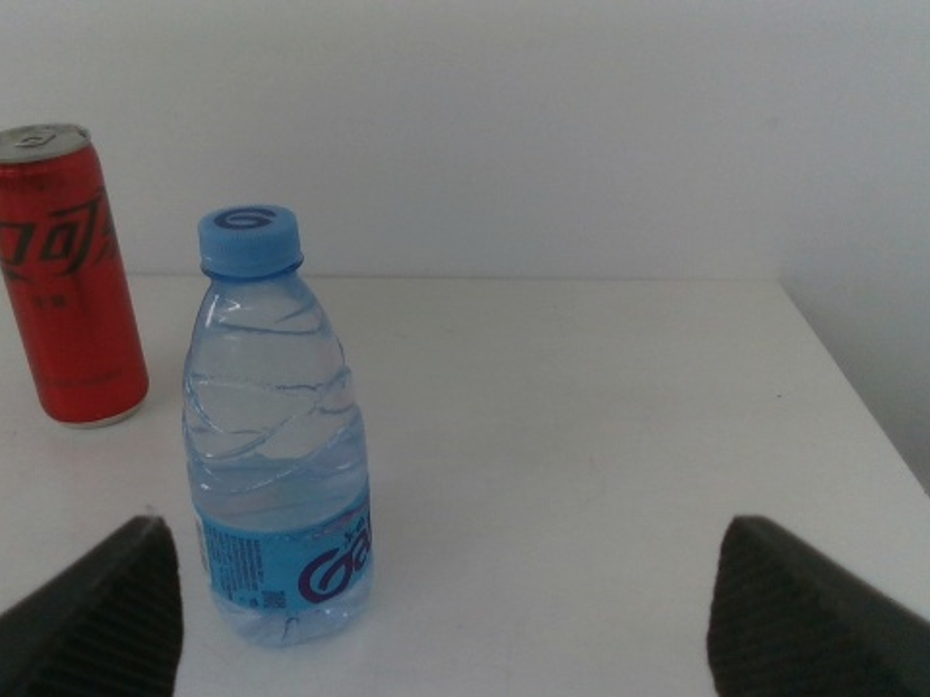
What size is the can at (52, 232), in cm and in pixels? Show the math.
Actual size ≈ 15.4 cm
Edge pixels: (26, 127), (100, 420)
Apparent size = √((100 - 26)² + (420 - 127)²) = 302 px
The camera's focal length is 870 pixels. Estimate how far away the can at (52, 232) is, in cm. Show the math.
Distance from the camera = focal length × actual size / apparent size = 870 × 15.4 / 302 = 44.4 cm
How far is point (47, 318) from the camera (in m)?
0.441
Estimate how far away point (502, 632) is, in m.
0.340
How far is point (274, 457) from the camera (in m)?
0.288
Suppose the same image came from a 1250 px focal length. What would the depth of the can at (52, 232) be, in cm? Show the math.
Distance from the camera = focal length × actual size / apparent size = 1250 × 15.4 / 302 = 63.7 cm
